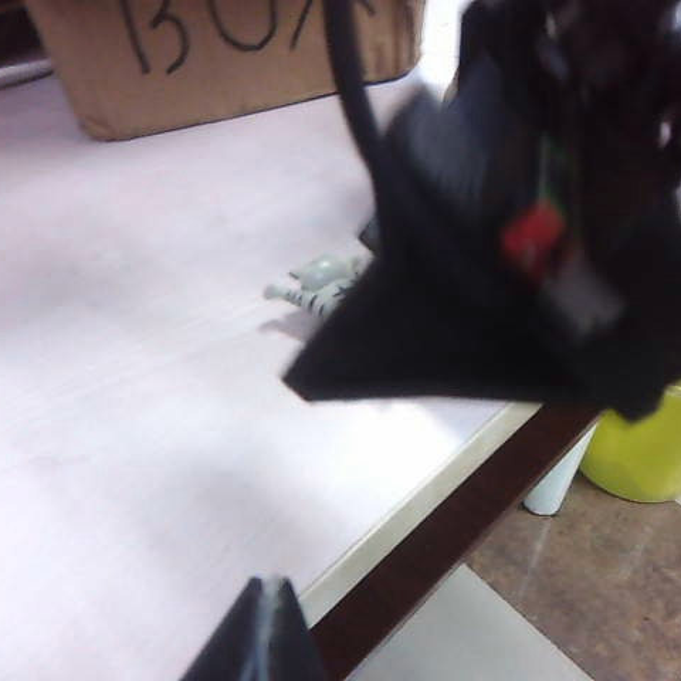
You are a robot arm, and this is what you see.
Question: Forward distance along the approach axis, fingertips to the doll near <321, 284>, in cm? Leave out the unit.
Answer: 14.6

Question: Side offset from my fingertips to the doll near <321, 284>, in cm? Leave out the unit. Use signs: + is left.
Answer: -0.3

